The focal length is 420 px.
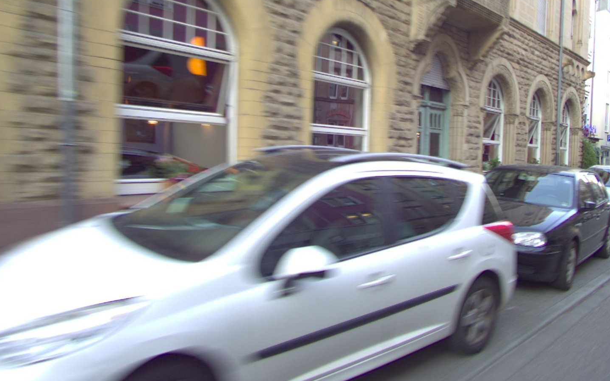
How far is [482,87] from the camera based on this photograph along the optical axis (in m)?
11.3

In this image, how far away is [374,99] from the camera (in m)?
8.53

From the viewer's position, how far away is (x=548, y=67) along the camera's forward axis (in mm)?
14458

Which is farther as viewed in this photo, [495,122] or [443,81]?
[495,122]

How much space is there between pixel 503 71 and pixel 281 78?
8.48 metres

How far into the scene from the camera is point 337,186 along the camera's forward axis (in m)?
2.60

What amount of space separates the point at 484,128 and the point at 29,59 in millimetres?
10603

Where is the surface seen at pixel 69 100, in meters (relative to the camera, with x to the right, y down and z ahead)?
(-2.61, -0.96, 4.60)

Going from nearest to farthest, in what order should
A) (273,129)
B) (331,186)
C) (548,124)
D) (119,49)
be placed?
(331,186), (119,49), (273,129), (548,124)

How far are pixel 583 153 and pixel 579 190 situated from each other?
570 inches

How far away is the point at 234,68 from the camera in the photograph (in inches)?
256

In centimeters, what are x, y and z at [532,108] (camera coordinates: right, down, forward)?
(758, -264, 1387)

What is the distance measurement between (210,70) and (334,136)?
361 centimetres

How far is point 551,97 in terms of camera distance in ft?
48.9

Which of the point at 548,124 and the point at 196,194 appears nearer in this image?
the point at 196,194

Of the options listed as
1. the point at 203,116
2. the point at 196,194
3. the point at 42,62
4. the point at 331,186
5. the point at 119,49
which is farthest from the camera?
the point at 203,116

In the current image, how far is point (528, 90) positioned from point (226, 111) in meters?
10.8

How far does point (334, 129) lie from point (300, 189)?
5672 millimetres

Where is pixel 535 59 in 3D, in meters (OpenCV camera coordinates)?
(7.57, -4.14, 13.56)

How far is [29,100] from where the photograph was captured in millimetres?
4443

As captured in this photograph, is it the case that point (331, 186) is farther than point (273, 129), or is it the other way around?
point (273, 129)

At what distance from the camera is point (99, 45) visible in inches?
192

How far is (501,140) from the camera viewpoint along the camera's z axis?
42.9ft
